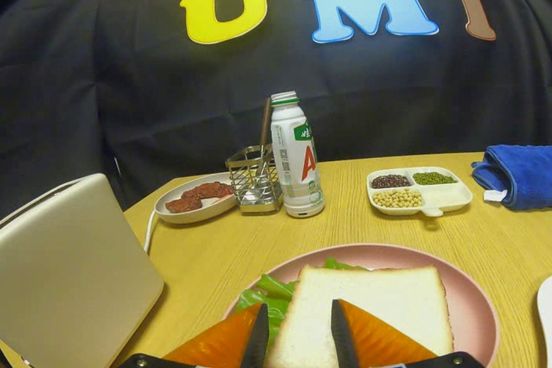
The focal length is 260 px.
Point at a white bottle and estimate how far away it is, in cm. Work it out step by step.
Position in the image: (293, 145)
Edges: (274, 158), (315, 150)
Size in the image = √((315 − 274)² + (158 − 150)²) = 42 px
Real size ≈ 6.0 cm
Distance = focal length × real size ÷ size in the image = 260 × 6.0 ÷ 42 = 37.1 cm
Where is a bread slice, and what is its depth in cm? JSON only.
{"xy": [398, 292], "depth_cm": 15.0}
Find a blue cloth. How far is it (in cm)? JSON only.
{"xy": [520, 164], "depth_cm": 29.6}
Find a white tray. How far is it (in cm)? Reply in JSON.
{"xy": [443, 196], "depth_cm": 35.4}
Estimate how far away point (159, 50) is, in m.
0.648
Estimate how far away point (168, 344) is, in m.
0.190
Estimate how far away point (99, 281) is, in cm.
16.6
